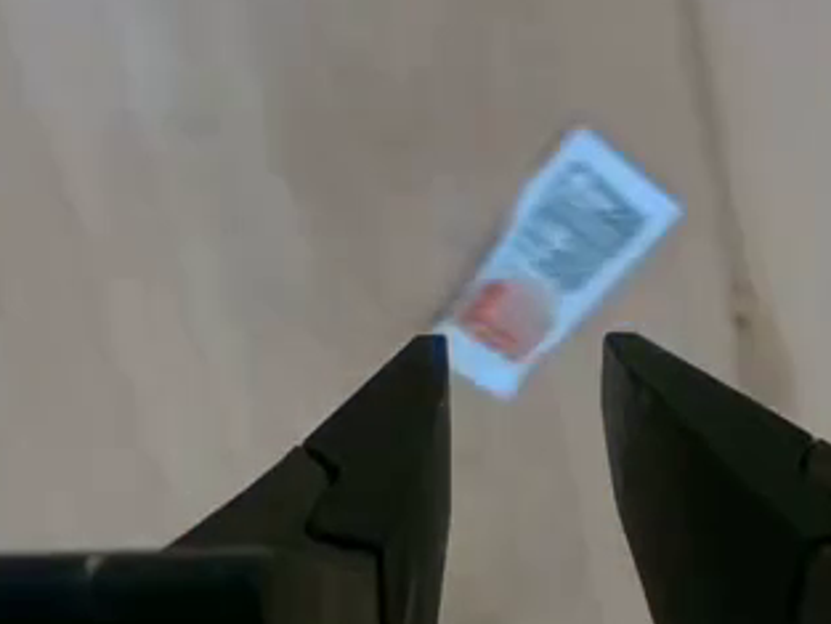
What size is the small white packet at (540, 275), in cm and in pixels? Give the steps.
True size ≈ 6.2 cm
Endpoints: (460, 372), (631, 166)
Apparent size = √((631 - 460)² + (372 - 166)²) = 268 px
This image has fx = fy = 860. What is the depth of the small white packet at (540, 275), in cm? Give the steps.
Distance from the camera = focal length × true size / apparent size = 860 × 6.2 / 268 = 19.9 cm
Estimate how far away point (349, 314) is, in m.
0.20
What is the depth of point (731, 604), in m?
0.07
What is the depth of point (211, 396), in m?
0.20
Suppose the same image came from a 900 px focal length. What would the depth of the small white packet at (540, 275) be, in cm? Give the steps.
Distance from the camera = focal length × true size / apparent size = 900 × 6.2 / 268 = 20.8 cm
